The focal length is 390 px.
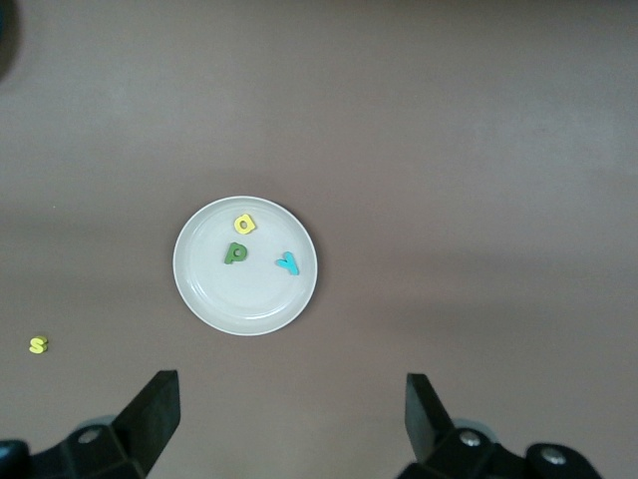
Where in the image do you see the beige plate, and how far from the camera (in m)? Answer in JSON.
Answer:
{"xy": [239, 299], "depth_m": 0.561}

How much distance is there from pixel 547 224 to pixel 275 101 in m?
0.415

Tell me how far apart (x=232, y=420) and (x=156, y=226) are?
0.323 m

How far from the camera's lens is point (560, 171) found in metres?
0.528

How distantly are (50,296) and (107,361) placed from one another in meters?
0.128

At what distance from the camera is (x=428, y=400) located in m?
0.125

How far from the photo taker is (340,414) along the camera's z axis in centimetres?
59.8

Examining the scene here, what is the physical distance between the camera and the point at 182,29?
499 millimetres

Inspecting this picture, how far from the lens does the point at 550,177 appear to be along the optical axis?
20.86 inches

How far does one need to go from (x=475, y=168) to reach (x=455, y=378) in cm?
31.5

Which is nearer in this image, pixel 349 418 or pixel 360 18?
pixel 360 18

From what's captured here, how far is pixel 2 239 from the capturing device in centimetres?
55.1

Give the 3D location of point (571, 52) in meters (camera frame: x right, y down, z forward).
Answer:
(0.328, -0.247, 0.501)

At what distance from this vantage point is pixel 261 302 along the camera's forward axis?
561 mm

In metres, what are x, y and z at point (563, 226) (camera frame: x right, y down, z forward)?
(0.343, -0.021, 0.541)

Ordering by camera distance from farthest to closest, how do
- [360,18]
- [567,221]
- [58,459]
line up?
[567,221]
[360,18]
[58,459]

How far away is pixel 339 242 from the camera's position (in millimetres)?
549

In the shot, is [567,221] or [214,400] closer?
[567,221]
